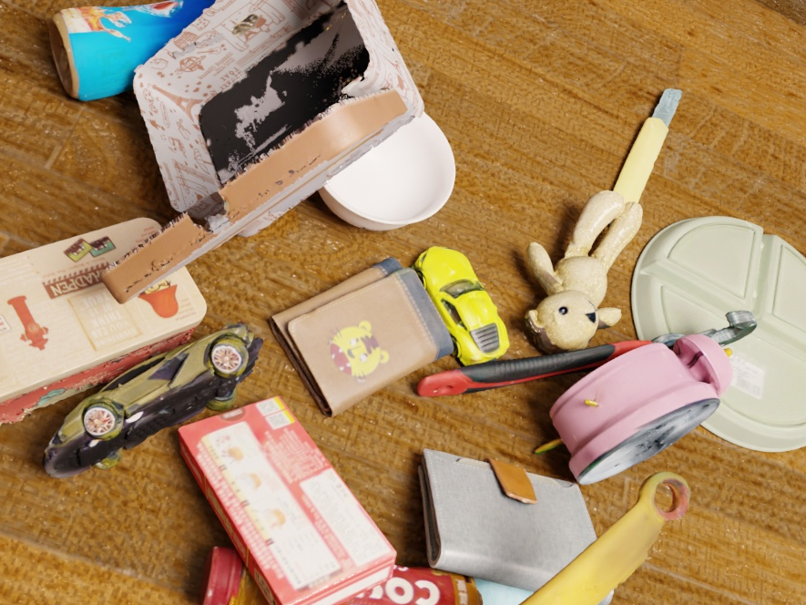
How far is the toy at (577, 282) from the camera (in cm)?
69.0
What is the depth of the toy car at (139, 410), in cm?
53.5
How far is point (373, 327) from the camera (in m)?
0.608
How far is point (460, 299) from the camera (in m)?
0.645
